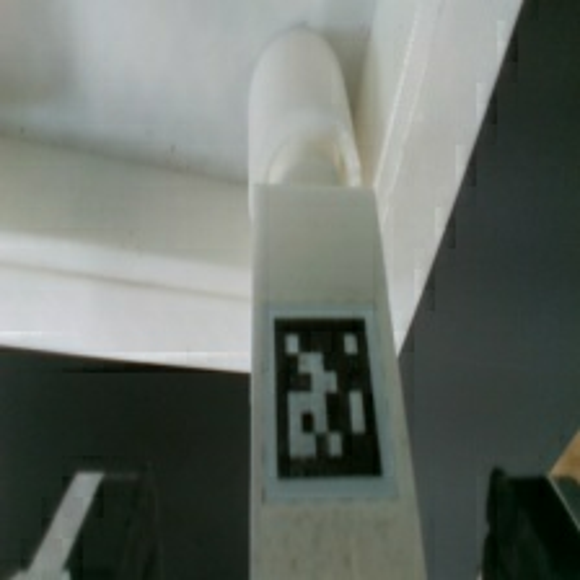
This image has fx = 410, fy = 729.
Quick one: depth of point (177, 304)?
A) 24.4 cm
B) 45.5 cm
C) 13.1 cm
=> C
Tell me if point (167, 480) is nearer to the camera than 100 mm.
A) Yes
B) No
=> B
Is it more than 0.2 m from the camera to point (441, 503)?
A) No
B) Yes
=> B
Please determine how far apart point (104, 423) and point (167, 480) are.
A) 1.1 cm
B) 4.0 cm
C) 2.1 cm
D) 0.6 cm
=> B
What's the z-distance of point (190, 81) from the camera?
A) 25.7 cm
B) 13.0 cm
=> B
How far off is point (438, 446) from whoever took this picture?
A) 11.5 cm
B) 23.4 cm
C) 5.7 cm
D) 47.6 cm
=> B
